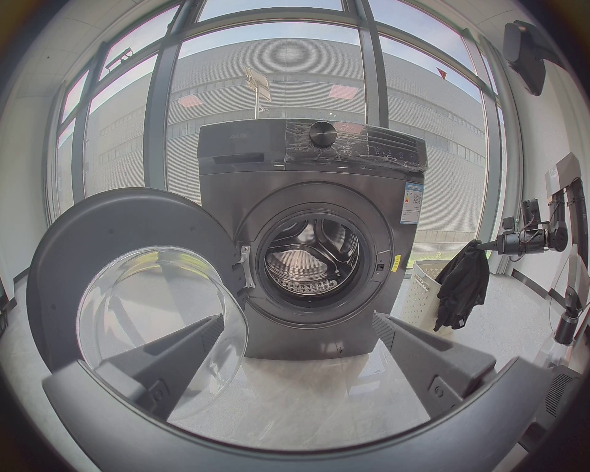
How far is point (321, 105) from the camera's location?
2.749 feet

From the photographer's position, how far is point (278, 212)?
0.39m

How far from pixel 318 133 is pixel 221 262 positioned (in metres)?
0.35

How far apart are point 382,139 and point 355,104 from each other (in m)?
0.84

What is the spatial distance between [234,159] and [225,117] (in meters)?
0.86

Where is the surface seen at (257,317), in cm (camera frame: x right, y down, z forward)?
(-12.3, 26.9, 48.3)

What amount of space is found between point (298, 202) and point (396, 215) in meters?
0.27

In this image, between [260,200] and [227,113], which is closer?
[260,200]

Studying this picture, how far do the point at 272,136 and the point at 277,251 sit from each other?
51.1 cm

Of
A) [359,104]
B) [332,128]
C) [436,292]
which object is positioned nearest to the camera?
[332,128]

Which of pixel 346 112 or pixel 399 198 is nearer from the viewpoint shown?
pixel 399 198

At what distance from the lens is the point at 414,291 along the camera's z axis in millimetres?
652

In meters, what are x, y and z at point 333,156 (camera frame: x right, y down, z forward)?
(0.088, -0.179, 0.332)

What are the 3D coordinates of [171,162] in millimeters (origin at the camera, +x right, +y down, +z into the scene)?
(-899, -536, 920)

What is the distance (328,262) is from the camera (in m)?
0.75

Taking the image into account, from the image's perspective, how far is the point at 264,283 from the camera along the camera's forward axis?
0.45 metres

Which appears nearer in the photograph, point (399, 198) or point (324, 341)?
point (399, 198)

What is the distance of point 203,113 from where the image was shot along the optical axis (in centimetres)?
83.8

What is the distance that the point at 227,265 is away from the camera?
1.127ft

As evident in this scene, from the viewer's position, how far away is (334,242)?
2.333ft

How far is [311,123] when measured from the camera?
0.31 metres

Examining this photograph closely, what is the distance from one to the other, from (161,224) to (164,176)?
3.663 ft

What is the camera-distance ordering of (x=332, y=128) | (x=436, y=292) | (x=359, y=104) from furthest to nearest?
(x=359, y=104)
(x=436, y=292)
(x=332, y=128)
